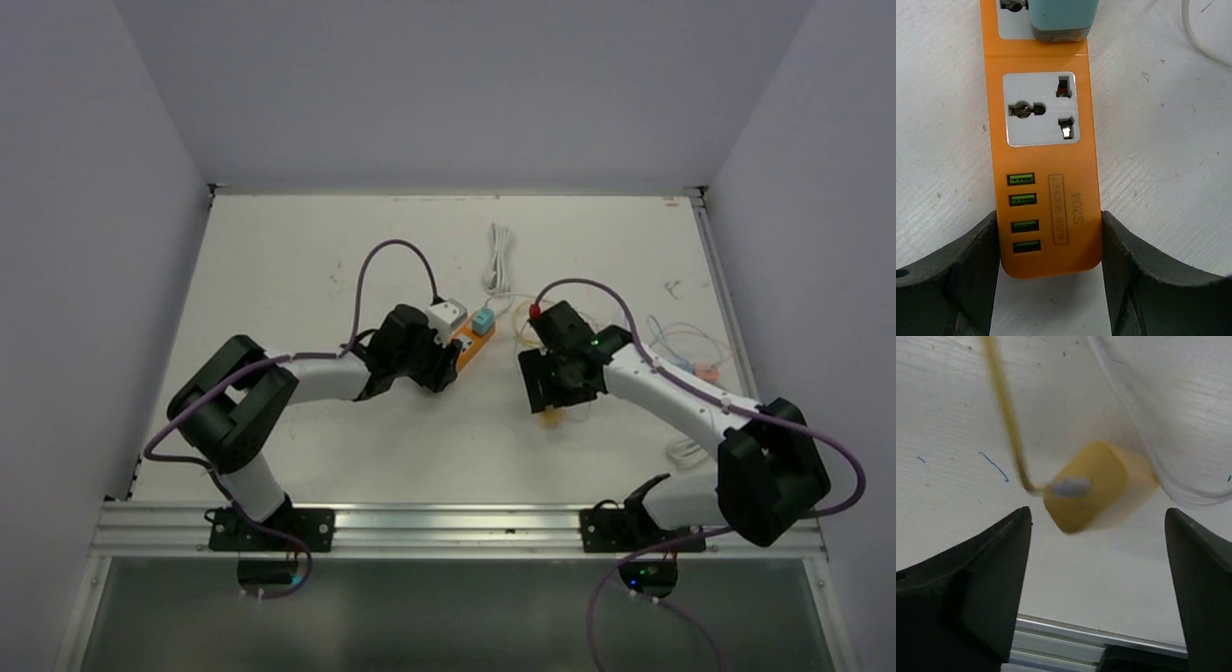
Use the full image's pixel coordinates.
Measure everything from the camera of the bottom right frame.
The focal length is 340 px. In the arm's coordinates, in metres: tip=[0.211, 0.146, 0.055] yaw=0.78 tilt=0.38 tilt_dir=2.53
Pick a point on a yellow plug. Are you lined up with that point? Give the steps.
Yellow plug: pixel (1094, 485)
Where the gripper would land: (1105, 465)
Error right in the picture ≈ -0.001 m
Error up in the picture ≈ 0.019 m, ignoring height (the point only appears below the landing spot because of the viewpoint)
Picture right, in the arm's axes = (cos(yaw), sin(yaw)) = (cos(0.78), sin(0.78)) = (0.711, 0.703)
Picture up, in the arm's axes = (-sin(yaw), cos(yaw)) = (-0.703, 0.711)
Move = error right × picture right + error up × picture up = -0.001 × (0.711, 0.703) + 0.019 × (-0.703, 0.711) = (-0.014, 0.013) m
Target = tip + move = (0.211, 0.146) + (-0.014, 0.013) = (0.197, 0.159) m
Length of the move = √((-0.014)² + 0.013²) = 0.019 m
Lined up (within 0.02 m)? 0.019 < 0.02, so yes
